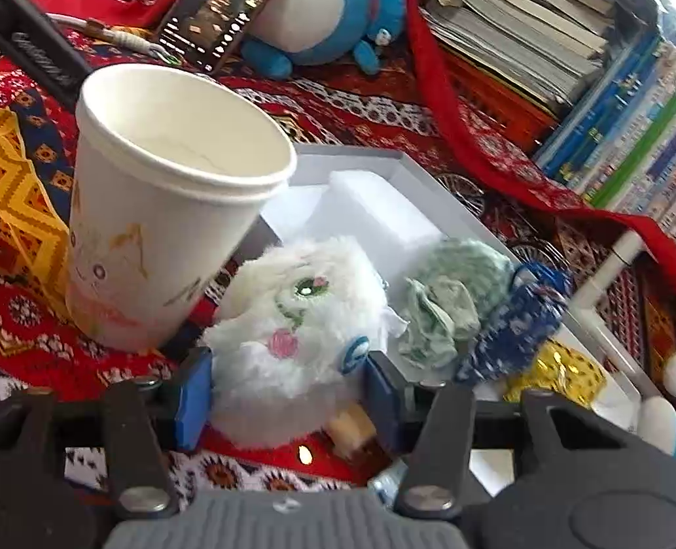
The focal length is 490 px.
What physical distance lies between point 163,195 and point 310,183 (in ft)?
0.775

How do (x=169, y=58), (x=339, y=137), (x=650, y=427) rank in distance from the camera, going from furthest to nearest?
(x=339, y=137), (x=169, y=58), (x=650, y=427)

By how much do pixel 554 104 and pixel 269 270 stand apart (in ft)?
1.443

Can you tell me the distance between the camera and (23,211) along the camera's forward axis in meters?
0.201

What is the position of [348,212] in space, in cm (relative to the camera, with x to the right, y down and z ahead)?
(0.6, -3.4, 26.5)

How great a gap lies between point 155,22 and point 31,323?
1.355 feet

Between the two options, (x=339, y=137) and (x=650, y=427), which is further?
(x=339, y=137)

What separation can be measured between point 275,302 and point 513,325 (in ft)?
0.454

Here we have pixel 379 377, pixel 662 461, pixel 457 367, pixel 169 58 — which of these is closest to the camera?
pixel 662 461

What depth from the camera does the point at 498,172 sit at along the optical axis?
1.617 feet

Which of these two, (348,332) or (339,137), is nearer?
(348,332)

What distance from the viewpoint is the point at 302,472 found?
0.615 feet

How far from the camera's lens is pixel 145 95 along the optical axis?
0.542 ft

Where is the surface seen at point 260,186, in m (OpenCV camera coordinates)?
(-0.023, -0.026, 0.141)

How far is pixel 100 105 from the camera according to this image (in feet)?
0.465

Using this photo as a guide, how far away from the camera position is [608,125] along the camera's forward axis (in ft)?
1.454

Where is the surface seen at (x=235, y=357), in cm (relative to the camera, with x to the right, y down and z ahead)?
(-2.6, 2.2, 12.3)

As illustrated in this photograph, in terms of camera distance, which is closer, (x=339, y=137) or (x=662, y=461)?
(x=662, y=461)

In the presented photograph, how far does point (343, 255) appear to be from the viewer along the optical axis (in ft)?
0.488

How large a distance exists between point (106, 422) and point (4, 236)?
158 mm

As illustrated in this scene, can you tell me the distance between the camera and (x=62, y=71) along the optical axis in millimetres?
156

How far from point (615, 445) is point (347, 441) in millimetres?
144

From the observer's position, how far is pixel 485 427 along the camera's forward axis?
0.090 metres
